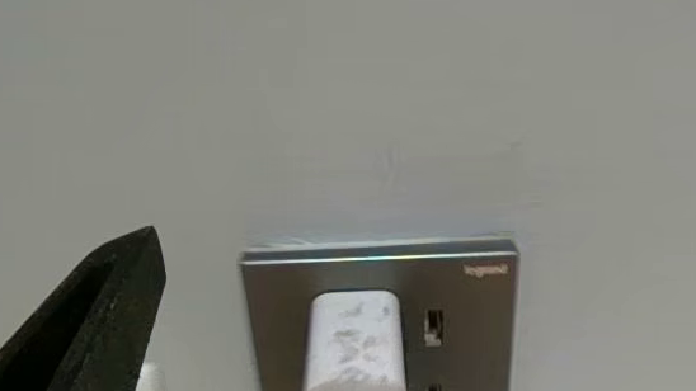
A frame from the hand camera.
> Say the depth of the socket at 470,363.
Approximately 27.8cm.
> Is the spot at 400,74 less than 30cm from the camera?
Yep.
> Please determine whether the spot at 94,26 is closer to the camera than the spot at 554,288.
Yep.
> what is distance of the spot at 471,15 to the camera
Approximately 24.0cm.
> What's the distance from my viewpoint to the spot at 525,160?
25.9cm.
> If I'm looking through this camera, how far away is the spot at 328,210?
About 26.6cm from the camera.
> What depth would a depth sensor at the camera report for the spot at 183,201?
26.3cm.
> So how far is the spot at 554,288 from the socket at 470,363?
3.9cm or so.
